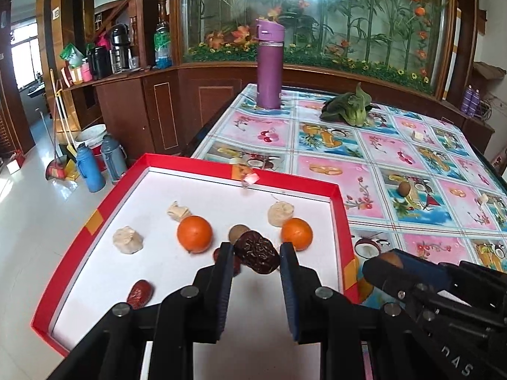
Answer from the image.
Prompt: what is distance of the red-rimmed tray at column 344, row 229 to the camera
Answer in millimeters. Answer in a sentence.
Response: The red-rimmed tray at column 344, row 229 lies at roughly 225 mm from the camera.

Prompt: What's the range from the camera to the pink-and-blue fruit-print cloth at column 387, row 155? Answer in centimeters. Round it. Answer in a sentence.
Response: Relative to the camera, the pink-and-blue fruit-print cloth at column 387, row 155 sits at a depth of 40 cm.

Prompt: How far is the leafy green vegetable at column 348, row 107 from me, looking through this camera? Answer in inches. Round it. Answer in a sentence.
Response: The leafy green vegetable at column 348, row 107 lies at roughly 18 in from the camera.

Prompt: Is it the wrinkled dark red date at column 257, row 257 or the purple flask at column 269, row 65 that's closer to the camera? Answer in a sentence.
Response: When the wrinkled dark red date at column 257, row 257 and the purple flask at column 269, row 65 are compared by distance to the camera, the closer is the wrinkled dark red date.

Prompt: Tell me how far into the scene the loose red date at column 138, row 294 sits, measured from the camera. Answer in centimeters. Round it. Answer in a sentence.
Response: The loose red date at column 138, row 294 is at a depth of 16 cm.

